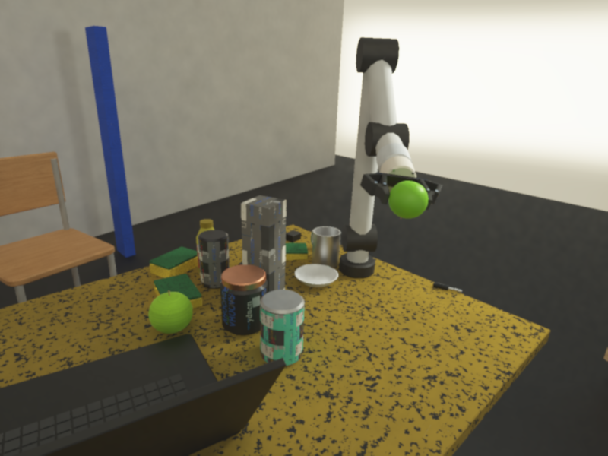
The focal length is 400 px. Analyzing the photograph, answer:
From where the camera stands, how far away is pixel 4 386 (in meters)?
0.614

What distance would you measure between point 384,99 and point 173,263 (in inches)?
23.65

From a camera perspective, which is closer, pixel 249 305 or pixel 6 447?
pixel 6 447

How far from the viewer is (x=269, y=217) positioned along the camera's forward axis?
31.09 inches

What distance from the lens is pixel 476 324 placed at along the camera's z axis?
2.663 ft

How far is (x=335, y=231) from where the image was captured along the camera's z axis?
105.1 cm

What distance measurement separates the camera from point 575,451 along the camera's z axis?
4.709 ft

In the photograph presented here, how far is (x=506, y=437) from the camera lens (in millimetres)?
1482

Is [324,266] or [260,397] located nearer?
[260,397]

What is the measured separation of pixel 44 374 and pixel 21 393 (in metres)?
0.055

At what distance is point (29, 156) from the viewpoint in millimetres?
1830

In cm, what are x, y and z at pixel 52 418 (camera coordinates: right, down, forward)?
(-34.2, 25.9, 54.5)

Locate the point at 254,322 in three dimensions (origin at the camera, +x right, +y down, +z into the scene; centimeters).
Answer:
(-9.1, 17.6, 74.4)

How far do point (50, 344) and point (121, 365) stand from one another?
0.166 m

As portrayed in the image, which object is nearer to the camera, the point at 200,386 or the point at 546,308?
the point at 200,386

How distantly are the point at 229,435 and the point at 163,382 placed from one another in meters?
0.145

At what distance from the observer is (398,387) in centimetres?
63.7
